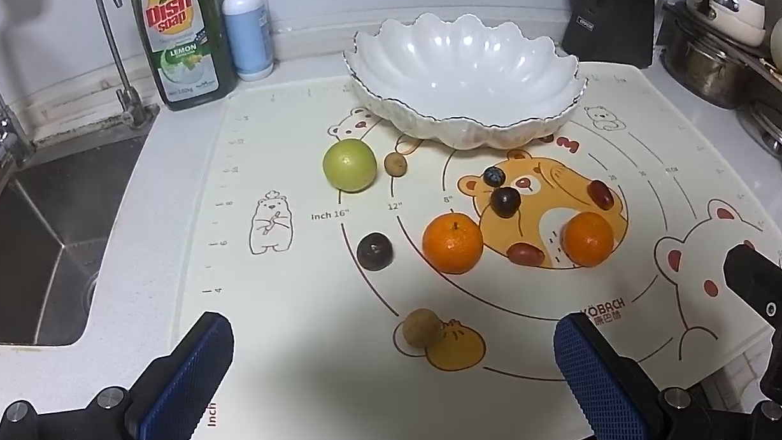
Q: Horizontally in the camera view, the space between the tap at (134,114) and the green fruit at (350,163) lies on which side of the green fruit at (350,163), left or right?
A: left
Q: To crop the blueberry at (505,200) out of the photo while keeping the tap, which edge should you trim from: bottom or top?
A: bottom
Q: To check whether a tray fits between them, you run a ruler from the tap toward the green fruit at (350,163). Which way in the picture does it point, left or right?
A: right
